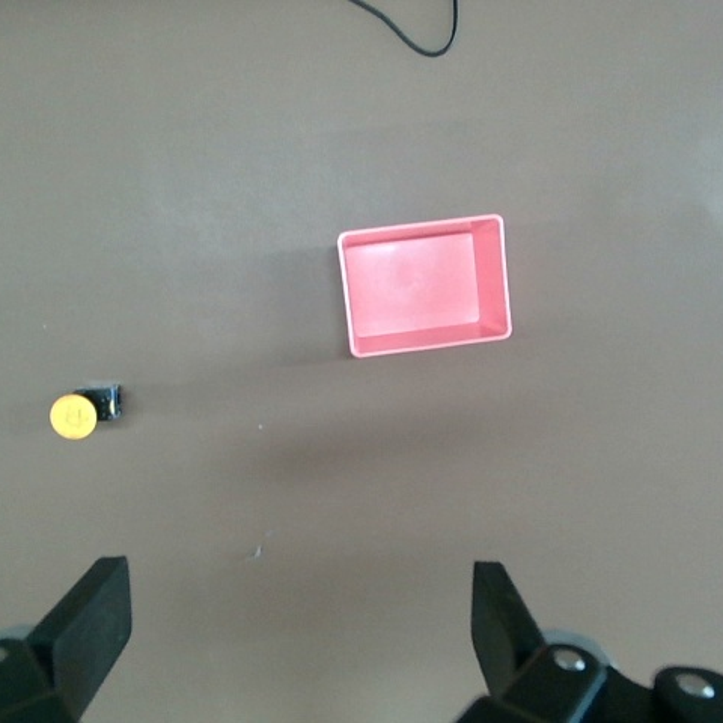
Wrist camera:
**What's the actual width across the yellow button located at (x=73, y=413) in cm? Round it. Answer in JSON.**
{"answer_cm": 4}

**How far away from the viewer does the yellow button located at (x=73, y=413) sit in cm? Round it. Answer in JSON.**
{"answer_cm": 49}

